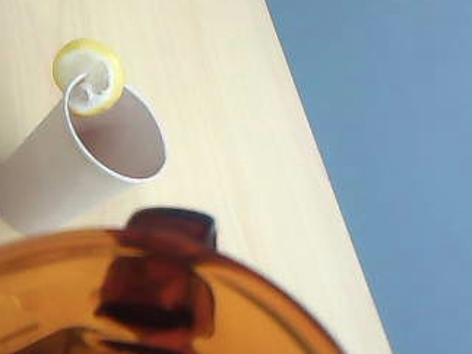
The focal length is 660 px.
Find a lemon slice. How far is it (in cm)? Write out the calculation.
Pixel: (85, 56)
Edges: (70, 41), (108, 107)
Apparent span = sqrt((108 - 70)^2 + (107 - 41)^2) = 76 px
Real span: about 4.3 cm
Depth = focal length * real span / apparent span = 660 * 4.3 / 76 = 37.3 cm
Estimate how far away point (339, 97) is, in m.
2.098
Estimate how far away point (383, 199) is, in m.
1.891
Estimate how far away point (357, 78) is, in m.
2.071
